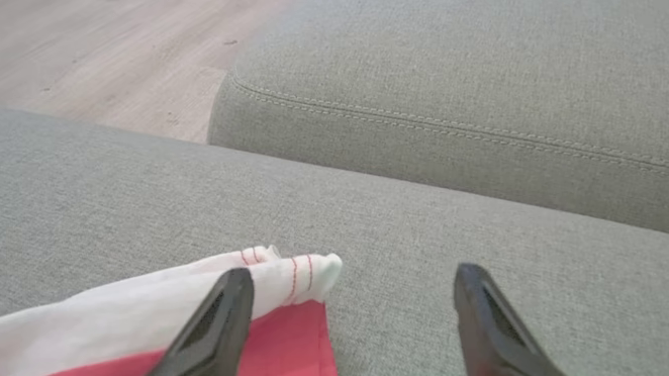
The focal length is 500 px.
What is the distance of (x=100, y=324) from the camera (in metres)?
0.138

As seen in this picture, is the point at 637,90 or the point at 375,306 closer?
the point at 375,306

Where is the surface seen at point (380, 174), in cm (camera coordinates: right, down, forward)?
(3.8, -1.1, 41.2)

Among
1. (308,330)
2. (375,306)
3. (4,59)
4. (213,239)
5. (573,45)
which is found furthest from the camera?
(4,59)

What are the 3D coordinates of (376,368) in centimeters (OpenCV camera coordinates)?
(1.5, 6.4, 17.0)

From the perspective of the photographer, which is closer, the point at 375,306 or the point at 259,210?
the point at 375,306

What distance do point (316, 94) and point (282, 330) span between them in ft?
0.946

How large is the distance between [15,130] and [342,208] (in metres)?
0.235

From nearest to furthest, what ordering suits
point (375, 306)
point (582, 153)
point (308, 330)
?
1. point (308, 330)
2. point (375, 306)
3. point (582, 153)

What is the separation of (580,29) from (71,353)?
46.8 centimetres

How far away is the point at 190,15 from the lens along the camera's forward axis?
1.508 m

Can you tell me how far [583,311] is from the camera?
196mm

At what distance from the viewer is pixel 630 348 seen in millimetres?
180

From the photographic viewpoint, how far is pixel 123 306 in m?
0.141

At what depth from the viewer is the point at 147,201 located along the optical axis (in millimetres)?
255

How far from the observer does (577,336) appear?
184 mm

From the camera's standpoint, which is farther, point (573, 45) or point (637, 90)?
point (573, 45)

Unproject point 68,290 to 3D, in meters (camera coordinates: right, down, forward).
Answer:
(-0.108, 0.042, 0.200)

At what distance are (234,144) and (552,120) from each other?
0.266m

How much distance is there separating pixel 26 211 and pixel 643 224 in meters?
0.391

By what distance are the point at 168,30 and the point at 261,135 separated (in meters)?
1.129

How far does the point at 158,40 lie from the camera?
4.512ft

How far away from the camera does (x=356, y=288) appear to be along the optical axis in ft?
0.664
